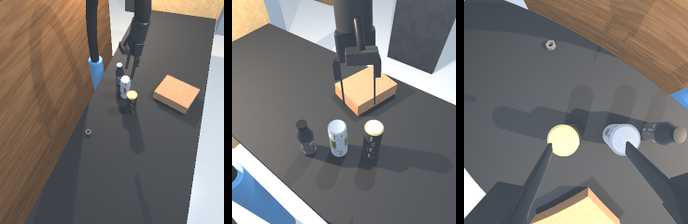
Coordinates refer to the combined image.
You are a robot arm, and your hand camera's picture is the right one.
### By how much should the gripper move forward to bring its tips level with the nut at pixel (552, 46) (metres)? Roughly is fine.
0.27

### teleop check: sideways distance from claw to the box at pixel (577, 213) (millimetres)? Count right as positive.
-13

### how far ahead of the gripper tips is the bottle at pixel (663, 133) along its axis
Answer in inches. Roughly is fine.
4

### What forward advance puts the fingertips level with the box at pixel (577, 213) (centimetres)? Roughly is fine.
13

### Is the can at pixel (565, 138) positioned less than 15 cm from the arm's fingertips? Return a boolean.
True

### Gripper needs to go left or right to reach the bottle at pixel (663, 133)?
right

